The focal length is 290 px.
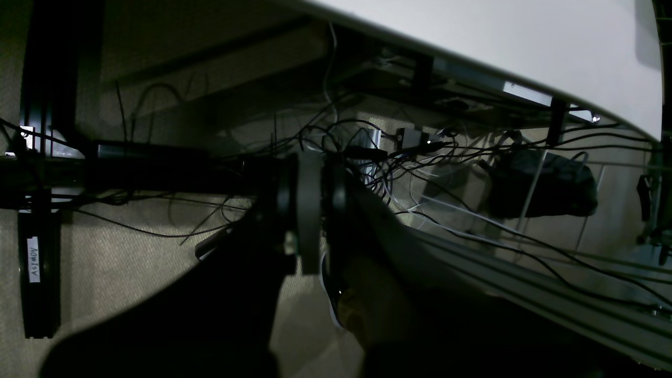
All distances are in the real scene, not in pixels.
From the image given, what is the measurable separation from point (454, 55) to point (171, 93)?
2.181 feet

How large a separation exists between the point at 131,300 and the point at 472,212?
1103mm

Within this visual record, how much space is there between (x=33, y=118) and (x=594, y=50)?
2.572 feet

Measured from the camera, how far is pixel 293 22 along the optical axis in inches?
28.58

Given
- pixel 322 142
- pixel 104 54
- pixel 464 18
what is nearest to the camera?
pixel 464 18

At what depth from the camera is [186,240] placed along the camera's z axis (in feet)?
2.318

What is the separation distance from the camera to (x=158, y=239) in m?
0.677

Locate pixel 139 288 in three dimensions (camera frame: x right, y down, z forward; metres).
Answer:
(-0.454, 0.231, 0.669)

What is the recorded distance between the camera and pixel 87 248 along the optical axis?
61.2 cm

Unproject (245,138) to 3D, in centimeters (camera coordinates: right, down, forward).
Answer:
(-21.7, -12.5, 70.8)

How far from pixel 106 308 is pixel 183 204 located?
0.280 m

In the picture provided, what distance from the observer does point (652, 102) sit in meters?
0.219

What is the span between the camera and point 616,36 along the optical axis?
0.180m

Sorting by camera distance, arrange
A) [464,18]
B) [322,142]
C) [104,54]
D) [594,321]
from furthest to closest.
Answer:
[322,142] > [104,54] > [594,321] > [464,18]

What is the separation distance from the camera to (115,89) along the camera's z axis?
22.78 inches

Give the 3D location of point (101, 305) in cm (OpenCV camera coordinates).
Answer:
(-51.8, 25.8, 63.6)

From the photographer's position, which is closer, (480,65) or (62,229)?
(480,65)

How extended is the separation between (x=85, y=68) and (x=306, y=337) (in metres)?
0.878

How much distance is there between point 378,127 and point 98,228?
0.748 m

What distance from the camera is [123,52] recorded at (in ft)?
1.891

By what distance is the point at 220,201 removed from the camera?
73.3 cm

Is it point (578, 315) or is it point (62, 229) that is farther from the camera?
point (62, 229)
